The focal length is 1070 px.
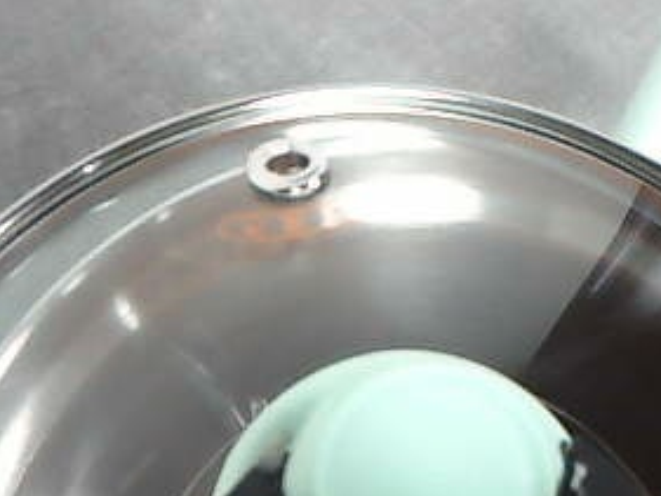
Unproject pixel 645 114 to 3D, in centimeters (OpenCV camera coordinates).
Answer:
(7.2, -3.1, 23.8)

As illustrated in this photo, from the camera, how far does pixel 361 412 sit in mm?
112

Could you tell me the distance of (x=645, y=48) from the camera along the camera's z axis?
38.3 cm

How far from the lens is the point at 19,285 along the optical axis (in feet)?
0.537

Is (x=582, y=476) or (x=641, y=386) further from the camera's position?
(x=641, y=386)

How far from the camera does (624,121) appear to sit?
24.3 centimetres

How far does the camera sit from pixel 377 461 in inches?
4.33

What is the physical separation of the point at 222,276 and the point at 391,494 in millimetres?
69

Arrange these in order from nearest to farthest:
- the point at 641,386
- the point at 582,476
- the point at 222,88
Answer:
the point at 582,476, the point at 641,386, the point at 222,88

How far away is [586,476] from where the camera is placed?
4.23 inches

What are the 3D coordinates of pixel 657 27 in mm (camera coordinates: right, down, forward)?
(122, -83, 388)

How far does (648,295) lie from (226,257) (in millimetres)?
68

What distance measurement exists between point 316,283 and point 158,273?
0.97 inches

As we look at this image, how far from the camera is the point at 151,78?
0.372 metres

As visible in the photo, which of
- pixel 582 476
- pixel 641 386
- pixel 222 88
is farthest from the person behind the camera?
pixel 222 88

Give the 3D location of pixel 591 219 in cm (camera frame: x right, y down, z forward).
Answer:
(4.3, -0.5, 17.2)

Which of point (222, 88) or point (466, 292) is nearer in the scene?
point (466, 292)

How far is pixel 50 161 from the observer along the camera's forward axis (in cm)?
35.6

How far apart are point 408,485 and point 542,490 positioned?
0.046 ft

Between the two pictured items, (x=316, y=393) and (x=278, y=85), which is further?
(x=278, y=85)

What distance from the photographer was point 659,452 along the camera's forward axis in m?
0.166

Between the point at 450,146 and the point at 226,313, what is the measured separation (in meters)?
0.045
